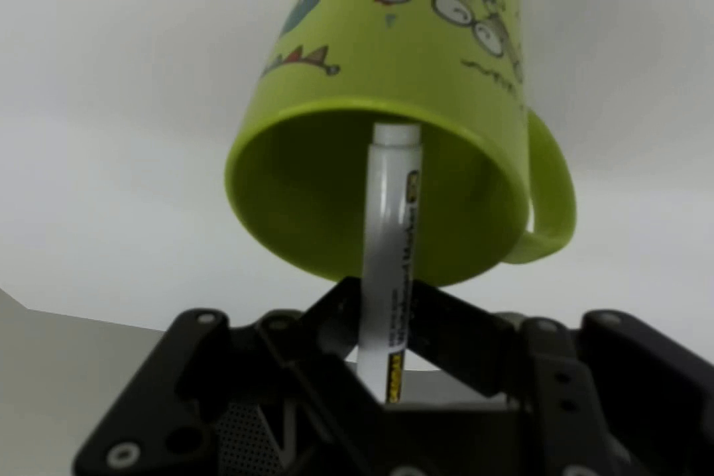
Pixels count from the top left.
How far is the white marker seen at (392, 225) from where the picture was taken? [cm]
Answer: It's about 13.4 centimetres away.
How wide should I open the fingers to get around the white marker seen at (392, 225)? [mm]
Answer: Maybe 14 millimetres.
